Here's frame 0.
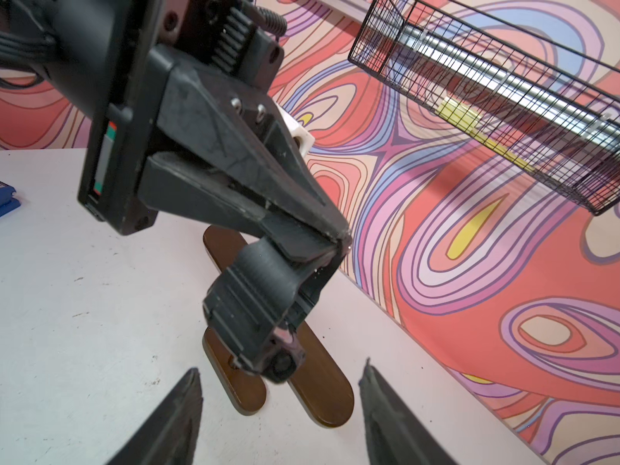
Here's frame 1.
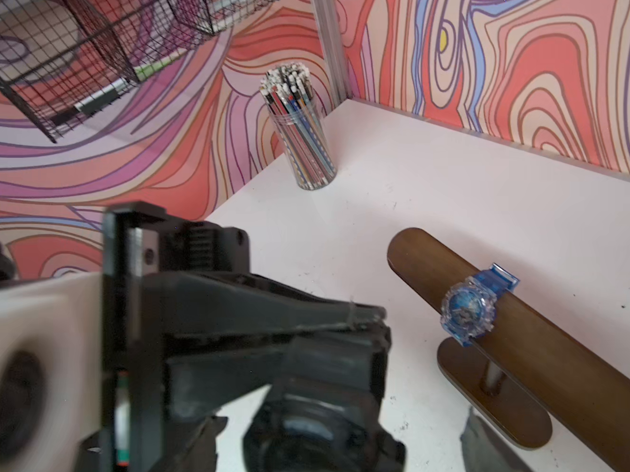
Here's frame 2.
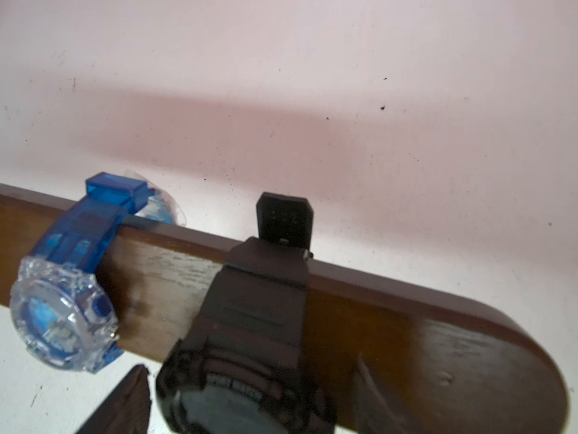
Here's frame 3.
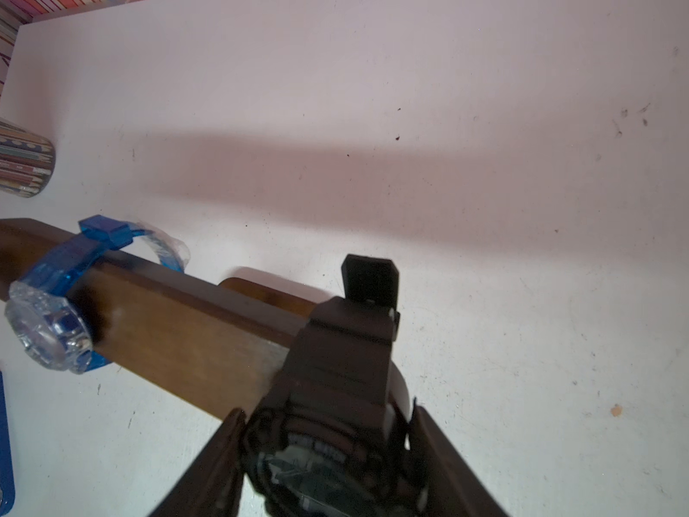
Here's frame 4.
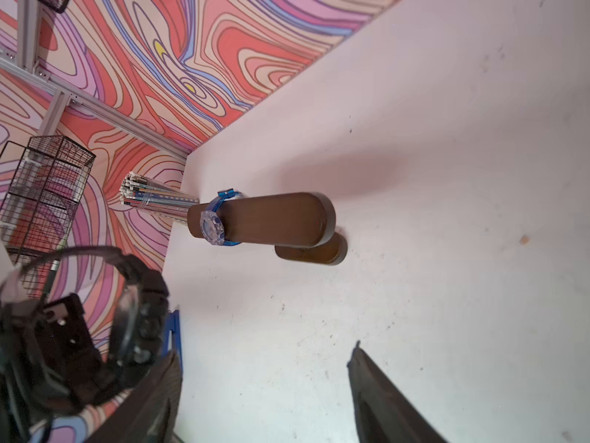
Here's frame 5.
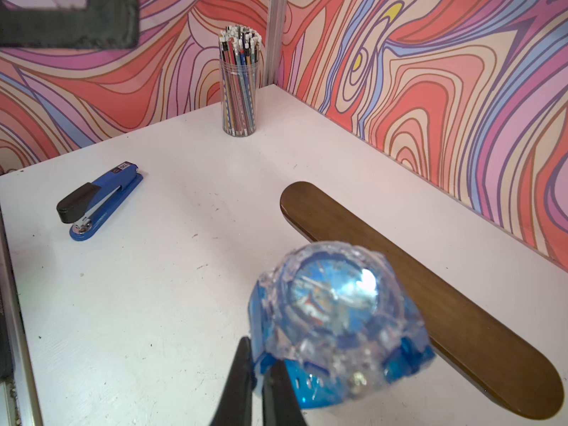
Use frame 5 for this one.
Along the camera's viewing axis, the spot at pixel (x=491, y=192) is 21 in out.
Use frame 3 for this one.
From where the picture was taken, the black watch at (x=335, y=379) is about 3 in away.
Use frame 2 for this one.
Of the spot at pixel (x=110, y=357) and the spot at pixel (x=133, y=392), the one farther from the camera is the spot at pixel (x=110, y=357).
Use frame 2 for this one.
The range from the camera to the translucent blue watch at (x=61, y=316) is 4 in.
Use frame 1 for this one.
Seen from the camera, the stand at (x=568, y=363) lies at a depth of 8 in.
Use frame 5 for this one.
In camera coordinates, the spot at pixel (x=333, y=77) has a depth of 26 in.
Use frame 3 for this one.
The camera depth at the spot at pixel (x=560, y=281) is 9 in.
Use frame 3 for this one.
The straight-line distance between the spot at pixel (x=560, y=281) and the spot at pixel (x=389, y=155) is 7 in.
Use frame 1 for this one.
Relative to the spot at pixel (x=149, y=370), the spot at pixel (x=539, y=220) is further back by 13 in.
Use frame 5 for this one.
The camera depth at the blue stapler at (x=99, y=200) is 14 in.
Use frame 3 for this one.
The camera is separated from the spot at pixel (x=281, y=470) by 3 in.
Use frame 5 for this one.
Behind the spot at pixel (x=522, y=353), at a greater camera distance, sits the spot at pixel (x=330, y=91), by 19 in.
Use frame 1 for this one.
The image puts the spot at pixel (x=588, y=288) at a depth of 14 in.
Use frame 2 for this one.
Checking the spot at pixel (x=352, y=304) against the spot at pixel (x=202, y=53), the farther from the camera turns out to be the spot at pixel (x=202, y=53).
